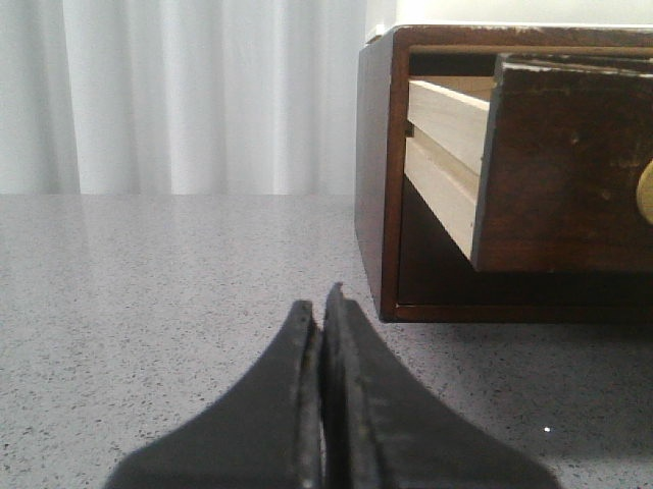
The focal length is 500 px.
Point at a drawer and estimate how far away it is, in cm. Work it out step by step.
Pixel: (529, 157)
Endpoints: (528, 55), (528, 271)
Apparent size = 271 - 55 = 216 px
Physical size ~ 7.9 cm
Distance from the camera = focal length * physical size / apparent size = 500 * 7.9 / 216 = 18.3 cm
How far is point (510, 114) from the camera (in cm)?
17.4
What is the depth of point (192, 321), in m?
0.382
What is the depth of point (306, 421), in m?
0.069
